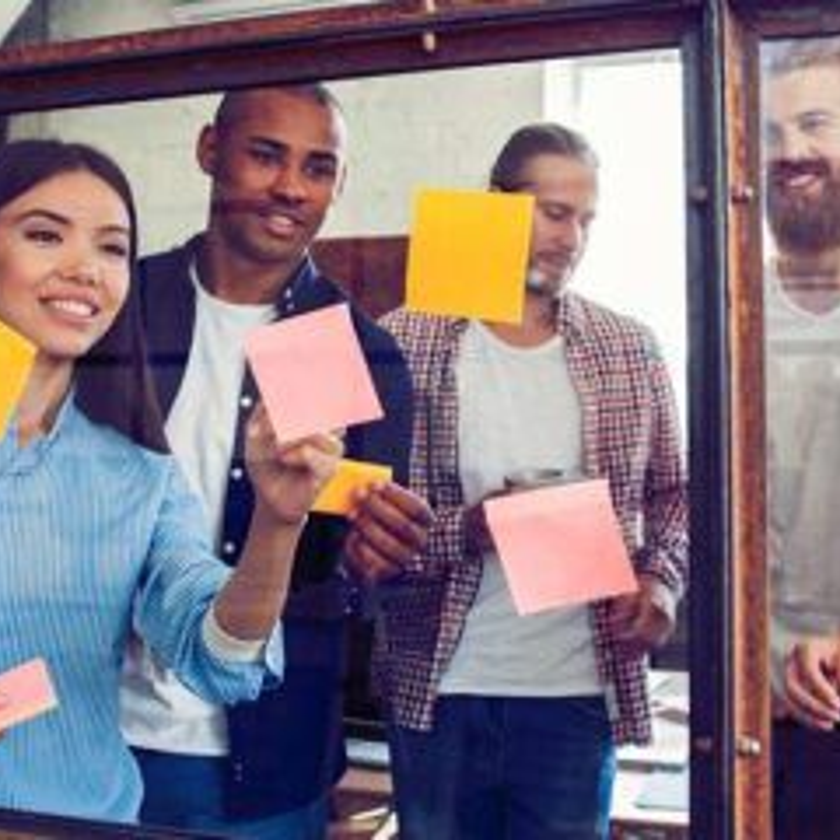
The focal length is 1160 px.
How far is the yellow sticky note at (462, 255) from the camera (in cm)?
82.4
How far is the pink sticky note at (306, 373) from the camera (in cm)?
87.2
